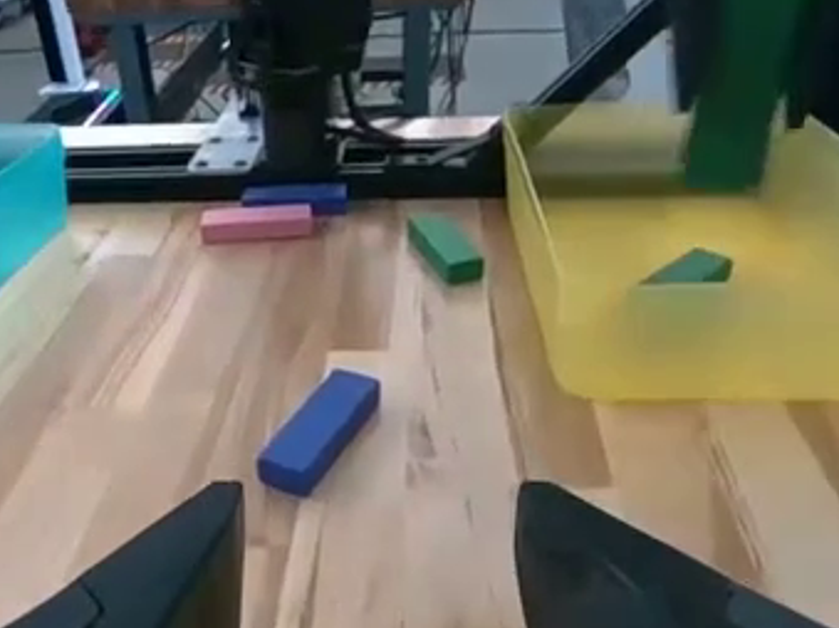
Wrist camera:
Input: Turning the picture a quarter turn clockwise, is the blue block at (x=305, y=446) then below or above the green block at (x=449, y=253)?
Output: above
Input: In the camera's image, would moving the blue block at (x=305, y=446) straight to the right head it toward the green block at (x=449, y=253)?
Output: yes
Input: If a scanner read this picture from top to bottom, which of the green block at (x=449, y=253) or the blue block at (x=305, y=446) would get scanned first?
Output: the green block
